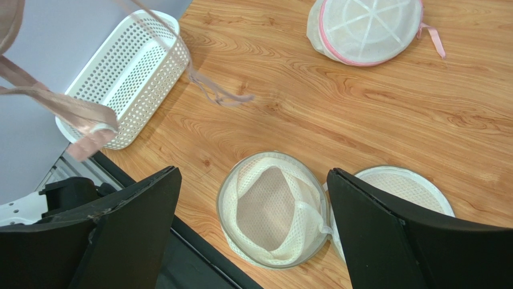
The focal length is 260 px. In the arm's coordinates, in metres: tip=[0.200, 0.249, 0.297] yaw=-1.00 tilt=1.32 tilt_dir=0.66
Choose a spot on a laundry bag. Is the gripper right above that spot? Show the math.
Laundry bag: pixel (362, 31)
Where the gripper would land: (314, 222)
Error right in the image: about 0.110 m
Error up in the image: about 0.292 m
Image right, in the arm's axes = (cos(yaw), sin(yaw)) = (cos(-1.00), sin(-1.00)) = (0.540, -0.841)
Image up, in the arm's axes = (-sin(yaw), cos(yaw)) = (0.841, 0.540)
Move = error right * image right + error up * image up = 0.110 * (0.540, -0.841) + 0.292 * (0.841, 0.540) = (0.305, 0.065) m
New position = tip + move = (0.200, 0.249) + (0.305, 0.065) = (0.505, 0.314) m
Length of the move = sqrt(0.305^2 + 0.065^2) = 0.312 m
Lined up (within 0.02 m)? 0.312 >= 0.02, so no
